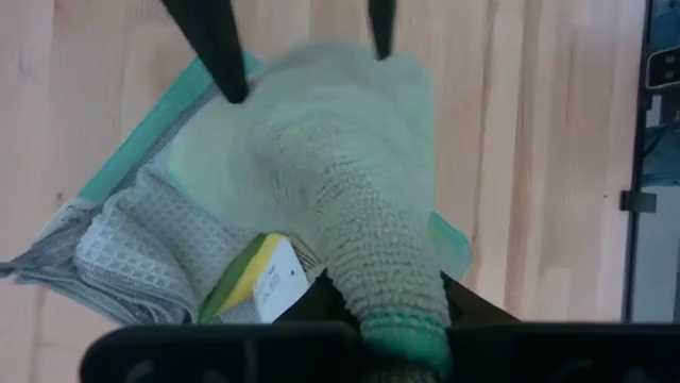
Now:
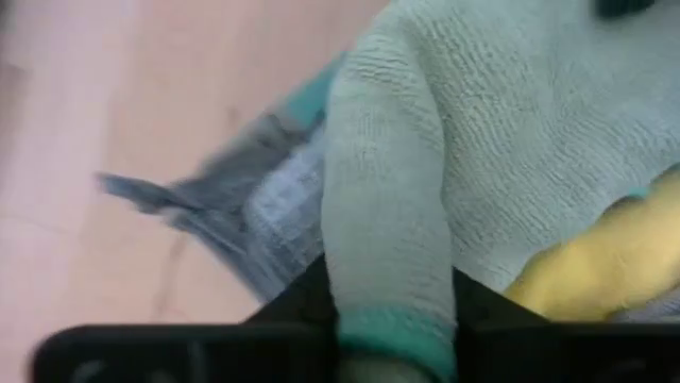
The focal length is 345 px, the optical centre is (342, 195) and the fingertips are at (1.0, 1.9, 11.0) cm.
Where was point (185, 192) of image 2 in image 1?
[20, 261]
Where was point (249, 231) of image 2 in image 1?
[78, 270]
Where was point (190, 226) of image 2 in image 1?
[30, 279]
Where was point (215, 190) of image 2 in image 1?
[43, 256]
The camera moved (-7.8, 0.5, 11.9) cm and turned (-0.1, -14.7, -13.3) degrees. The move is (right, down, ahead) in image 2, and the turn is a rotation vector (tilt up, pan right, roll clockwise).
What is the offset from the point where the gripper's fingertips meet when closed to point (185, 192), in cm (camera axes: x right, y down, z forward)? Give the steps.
Match in image 1: (20, 261)
Lens distortion: small, but the point shifts too little to triangulate reliably
Estimated depth ≈ 10.4 cm
Right of the camera = (x - centre x) * depth / focal length = (185 - 342) * 10.4 / 345 = -4.7 cm
Down from the camera = (y - centre y) * depth / focal length = (192 - 195) * 10.4 / 345 = -0.1 cm
Offset = (right, down, depth) - fingertips = (-4.7, -0.1, 10.4) - (1.0, 1.9, 11.0) = (-5.7, -2.0, -0.6) cm
Between the fingers? no
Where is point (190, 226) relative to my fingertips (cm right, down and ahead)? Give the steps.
Match in image 1: (30, 279)
Lens distortion: small, but the point shifts too little to triangulate reliably
Estimated depth ≈ 10.4 cm
Right of the camera = (x - centre x) * depth / focal length = (190 - 342) * 10.4 / 345 = -4.6 cm
Down from the camera = (y - centre y) * depth / focal length = (226 - 195) * 10.4 / 345 = 0.9 cm
Offset = (right, down, depth) - fingertips = (-4.6, 0.9, 10.4) - (1.0, 1.9, 11.0) = (-5.6, -1.0, -0.6) cm
Between the fingers? no
